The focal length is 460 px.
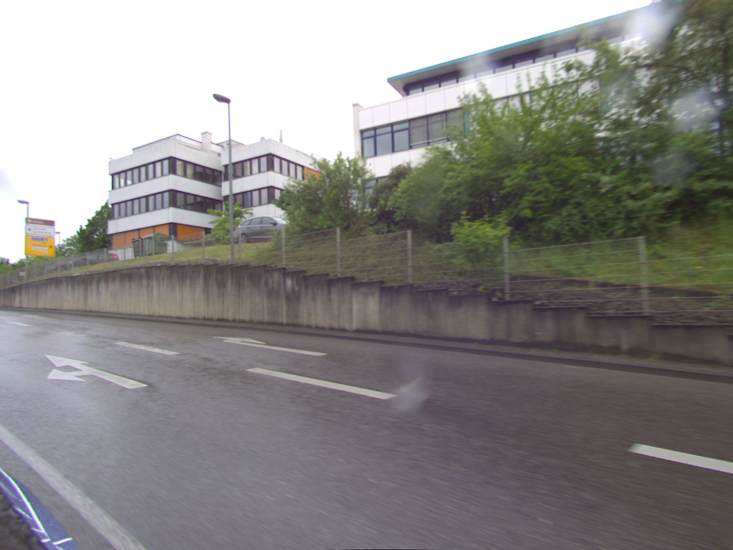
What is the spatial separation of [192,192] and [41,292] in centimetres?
1908

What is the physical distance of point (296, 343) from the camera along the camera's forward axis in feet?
36.4

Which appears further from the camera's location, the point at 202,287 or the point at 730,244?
the point at 202,287

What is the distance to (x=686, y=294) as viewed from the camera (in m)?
7.81

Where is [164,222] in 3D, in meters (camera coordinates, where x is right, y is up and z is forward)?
(-19.70, 5.03, 45.62)

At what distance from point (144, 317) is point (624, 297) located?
61.3 feet

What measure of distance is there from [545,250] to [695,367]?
4920 mm

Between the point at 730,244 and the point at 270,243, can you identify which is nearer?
the point at 730,244

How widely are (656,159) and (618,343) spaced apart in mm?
5514

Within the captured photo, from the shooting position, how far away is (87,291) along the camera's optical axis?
25.6m

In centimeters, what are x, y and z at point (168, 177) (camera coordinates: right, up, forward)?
(-1924, 925, 4557)

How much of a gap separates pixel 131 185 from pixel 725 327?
5281 centimetres

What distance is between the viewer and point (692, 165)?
9.61 metres

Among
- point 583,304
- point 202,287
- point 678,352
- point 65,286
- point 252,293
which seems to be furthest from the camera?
point 65,286

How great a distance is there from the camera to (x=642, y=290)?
8403 millimetres

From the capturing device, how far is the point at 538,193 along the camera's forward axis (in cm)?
1108

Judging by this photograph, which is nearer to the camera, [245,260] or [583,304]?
[583,304]

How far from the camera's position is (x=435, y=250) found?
12.4 metres

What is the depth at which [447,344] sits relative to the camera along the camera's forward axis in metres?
9.60

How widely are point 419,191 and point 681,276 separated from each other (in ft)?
22.7

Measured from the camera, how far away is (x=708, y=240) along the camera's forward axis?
8940 mm

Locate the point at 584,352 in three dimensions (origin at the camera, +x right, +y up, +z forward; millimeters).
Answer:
(3795, -1315, 7787)

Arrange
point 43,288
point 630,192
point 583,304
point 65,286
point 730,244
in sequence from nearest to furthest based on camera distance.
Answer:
1. point 583,304
2. point 730,244
3. point 630,192
4. point 65,286
5. point 43,288
